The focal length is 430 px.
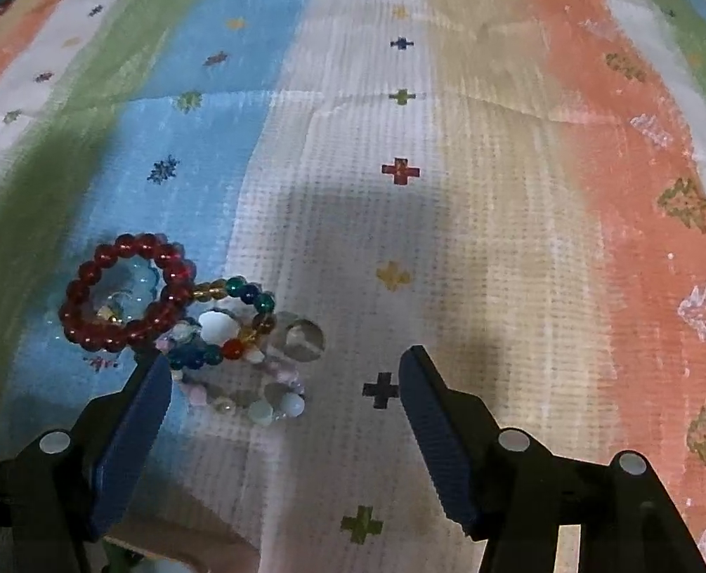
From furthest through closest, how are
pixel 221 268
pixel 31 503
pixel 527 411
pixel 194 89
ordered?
pixel 194 89 → pixel 221 268 → pixel 527 411 → pixel 31 503

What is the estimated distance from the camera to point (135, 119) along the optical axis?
260 millimetres

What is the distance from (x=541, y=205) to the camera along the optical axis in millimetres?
215

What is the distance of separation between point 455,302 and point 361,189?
0.076 meters

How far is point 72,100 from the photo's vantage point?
0.277 m

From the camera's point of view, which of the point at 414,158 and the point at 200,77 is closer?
the point at 414,158

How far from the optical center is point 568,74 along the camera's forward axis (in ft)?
0.858

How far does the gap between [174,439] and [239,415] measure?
0.033m

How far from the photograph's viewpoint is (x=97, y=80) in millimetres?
285

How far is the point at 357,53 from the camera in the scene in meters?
0.272

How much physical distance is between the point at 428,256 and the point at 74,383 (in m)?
0.189

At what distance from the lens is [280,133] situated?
24.2cm

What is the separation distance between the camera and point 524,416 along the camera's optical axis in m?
0.174

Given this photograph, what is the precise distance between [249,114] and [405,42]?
12.8 cm

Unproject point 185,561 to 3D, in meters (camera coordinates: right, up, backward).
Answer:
(-0.043, -0.079, -0.097)

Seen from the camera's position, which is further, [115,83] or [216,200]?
[115,83]

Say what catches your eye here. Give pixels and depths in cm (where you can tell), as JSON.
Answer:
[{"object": "multicolour bracelet", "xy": [234, 317]}, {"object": "red bead bracelet", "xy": [125, 293]}, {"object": "pastel bracelet", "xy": [251, 402]}, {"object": "striped cloth", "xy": [504, 131], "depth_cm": 23.5}]

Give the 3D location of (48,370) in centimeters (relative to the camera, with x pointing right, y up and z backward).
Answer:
(-15.9, -4.8, -18.5)
